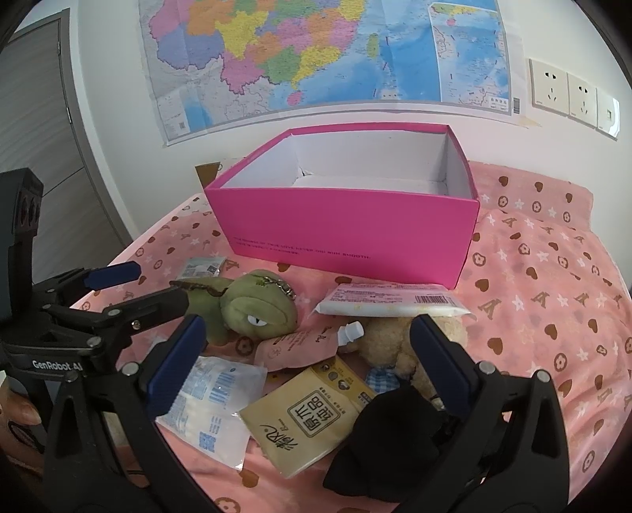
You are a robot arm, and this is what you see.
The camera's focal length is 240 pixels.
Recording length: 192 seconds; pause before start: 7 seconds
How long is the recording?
192 seconds
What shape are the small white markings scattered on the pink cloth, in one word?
Stars
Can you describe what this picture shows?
A black robotic gripper reaches toward plush toys, assorted packets and a black cloth lying on a patterned pink cover, with an open pink box behind them and a map on the wall.
So how far away from us is the tan pouch at (311, 418) in this picture (cm)? Roughly is fine.
11 centimeters
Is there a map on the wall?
Yes, there is.
Does the camera see pixel (381, 427) from a shorter distance than the pink-white packet at (390, 301)? Return a boolean.
true
